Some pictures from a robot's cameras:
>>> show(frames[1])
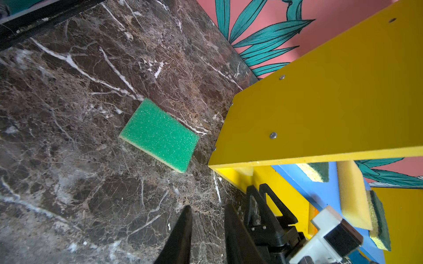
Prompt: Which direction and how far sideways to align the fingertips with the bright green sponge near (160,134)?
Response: left by 72mm

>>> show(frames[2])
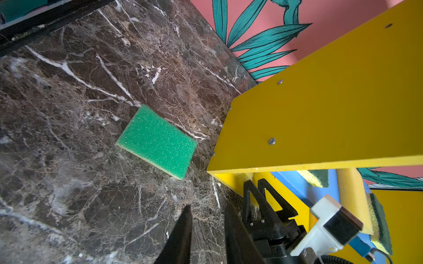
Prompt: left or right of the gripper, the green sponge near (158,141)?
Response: left

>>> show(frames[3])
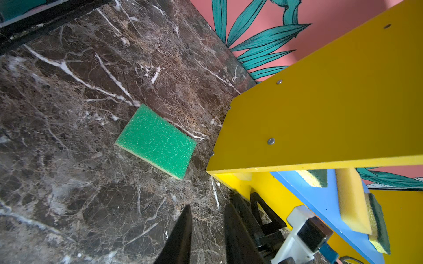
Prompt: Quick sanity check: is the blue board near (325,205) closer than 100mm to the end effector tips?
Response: no

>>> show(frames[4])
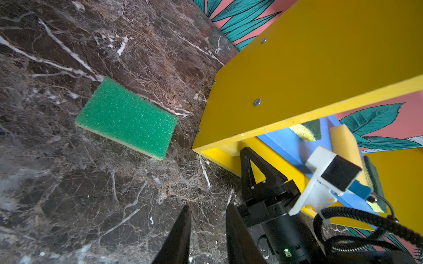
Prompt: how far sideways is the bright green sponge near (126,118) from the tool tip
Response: left by 107mm

